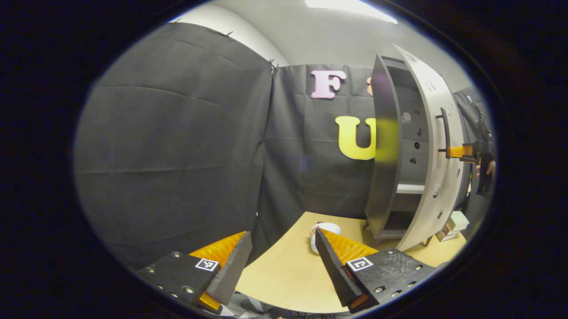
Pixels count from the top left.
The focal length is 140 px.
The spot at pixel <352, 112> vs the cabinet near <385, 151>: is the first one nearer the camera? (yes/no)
No
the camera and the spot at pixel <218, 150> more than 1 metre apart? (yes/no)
No
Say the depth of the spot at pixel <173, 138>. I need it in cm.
47.1 centimetres
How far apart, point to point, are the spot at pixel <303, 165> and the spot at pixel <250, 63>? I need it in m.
0.979 metres
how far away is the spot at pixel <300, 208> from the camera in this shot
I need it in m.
0.999 metres
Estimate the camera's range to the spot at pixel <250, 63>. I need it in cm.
82.7 centimetres
